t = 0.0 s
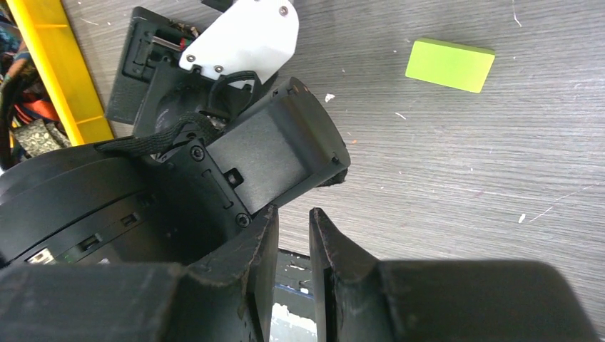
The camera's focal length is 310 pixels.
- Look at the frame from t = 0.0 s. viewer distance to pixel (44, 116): 43.0 centimeters
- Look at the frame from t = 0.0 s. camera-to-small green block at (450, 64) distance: 19.9 centimeters
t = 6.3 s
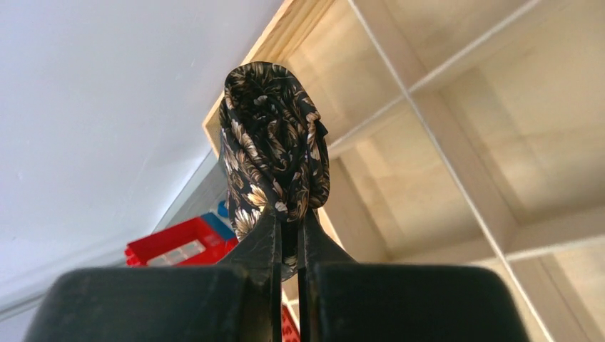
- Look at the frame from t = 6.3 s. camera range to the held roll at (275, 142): 13.2 centimeters
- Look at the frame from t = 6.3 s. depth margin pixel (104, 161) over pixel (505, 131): 16.7 centimeters
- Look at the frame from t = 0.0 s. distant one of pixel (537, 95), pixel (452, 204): pixel (452, 204)
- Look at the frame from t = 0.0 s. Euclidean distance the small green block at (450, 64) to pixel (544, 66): 5.9 centimeters
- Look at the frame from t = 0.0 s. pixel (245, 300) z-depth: 6.2 centimeters
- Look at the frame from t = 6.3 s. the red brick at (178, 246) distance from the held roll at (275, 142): 29.6 centimeters
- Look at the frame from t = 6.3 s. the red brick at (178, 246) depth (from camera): 37.5 centimeters
